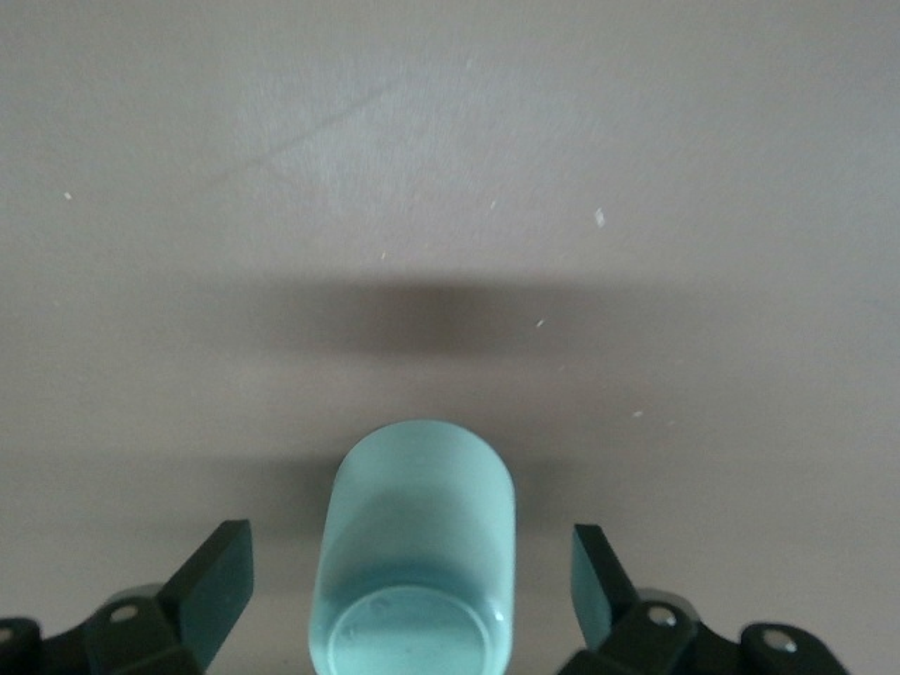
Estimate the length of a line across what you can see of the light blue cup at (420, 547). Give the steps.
Physical size: about 6.6 cm
Edge pixels: (322, 547), (513, 547)
Size in the image = 513 - 322 = 191 px
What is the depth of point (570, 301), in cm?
21.1
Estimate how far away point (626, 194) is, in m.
0.20
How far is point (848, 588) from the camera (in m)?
0.24
